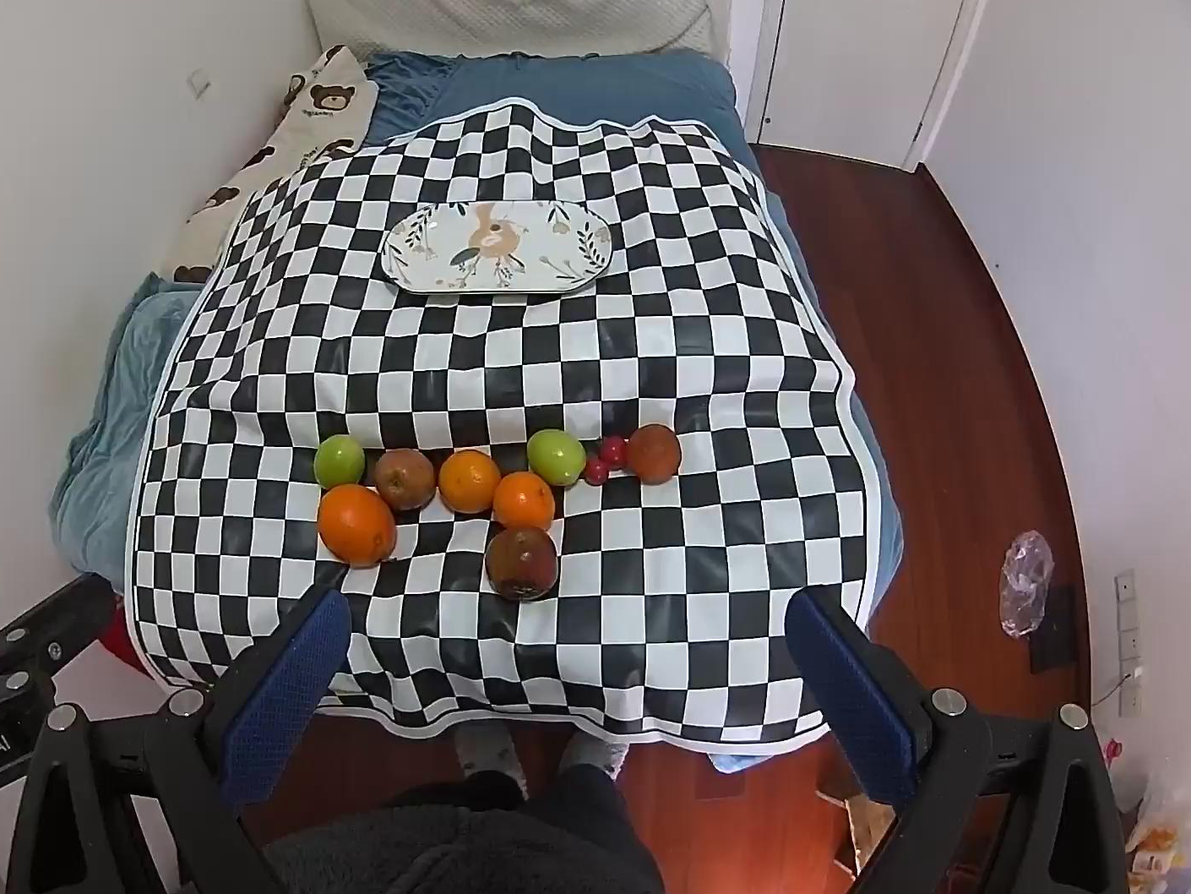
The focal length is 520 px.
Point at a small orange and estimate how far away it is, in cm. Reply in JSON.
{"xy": [521, 500], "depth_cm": 48.0}
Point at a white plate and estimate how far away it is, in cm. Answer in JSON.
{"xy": [465, 245], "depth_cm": 60.2}
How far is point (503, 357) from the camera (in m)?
0.511
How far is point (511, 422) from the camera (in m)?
0.520
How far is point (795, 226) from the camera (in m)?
1.663
